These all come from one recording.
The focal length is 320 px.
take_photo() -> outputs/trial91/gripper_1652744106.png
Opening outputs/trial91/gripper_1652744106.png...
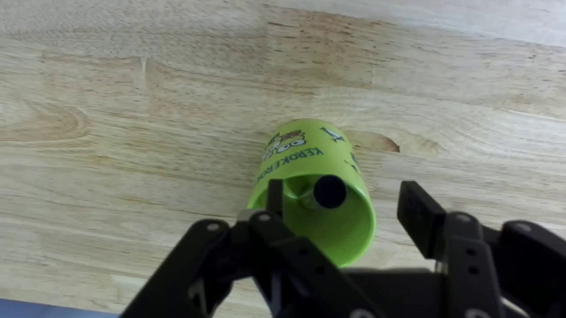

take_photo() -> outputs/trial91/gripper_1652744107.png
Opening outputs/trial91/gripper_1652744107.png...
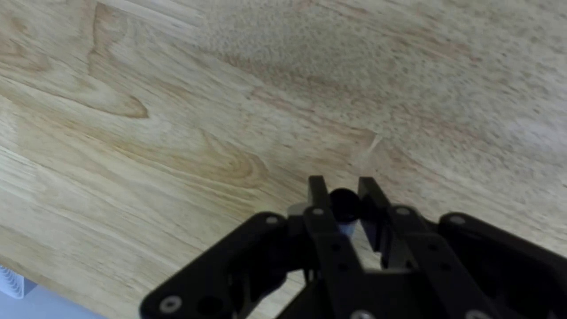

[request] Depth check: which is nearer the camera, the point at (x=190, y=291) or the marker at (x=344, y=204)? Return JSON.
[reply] {"answer": "point at (x=190, y=291)"}
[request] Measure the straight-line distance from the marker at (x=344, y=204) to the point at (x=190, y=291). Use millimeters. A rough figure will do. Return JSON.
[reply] {"answer_mm": 94}
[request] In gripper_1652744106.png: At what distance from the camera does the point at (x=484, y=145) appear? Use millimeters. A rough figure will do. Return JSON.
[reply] {"answer_mm": 279}
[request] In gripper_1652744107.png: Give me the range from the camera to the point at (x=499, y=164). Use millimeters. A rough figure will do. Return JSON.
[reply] {"answer_mm": 190}
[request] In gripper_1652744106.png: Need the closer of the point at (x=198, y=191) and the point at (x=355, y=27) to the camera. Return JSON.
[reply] {"answer": "point at (x=355, y=27)"}
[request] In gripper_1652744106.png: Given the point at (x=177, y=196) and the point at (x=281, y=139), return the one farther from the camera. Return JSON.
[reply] {"answer": "point at (x=177, y=196)"}
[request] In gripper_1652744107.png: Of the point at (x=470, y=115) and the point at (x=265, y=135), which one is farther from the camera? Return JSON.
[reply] {"answer": "point at (x=265, y=135)"}
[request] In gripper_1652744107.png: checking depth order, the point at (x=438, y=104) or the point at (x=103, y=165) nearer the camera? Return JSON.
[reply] {"answer": "point at (x=438, y=104)"}
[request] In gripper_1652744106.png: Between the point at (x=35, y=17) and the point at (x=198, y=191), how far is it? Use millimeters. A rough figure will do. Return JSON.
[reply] {"answer_mm": 191}
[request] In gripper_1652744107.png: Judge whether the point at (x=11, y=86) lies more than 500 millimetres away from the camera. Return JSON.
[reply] {"answer": false}
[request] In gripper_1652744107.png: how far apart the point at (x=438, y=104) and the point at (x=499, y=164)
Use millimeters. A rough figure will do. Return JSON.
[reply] {"answer_mm": 53}
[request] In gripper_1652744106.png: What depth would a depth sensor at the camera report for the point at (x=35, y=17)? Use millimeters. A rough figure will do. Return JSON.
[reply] {"answer_mm": 251}
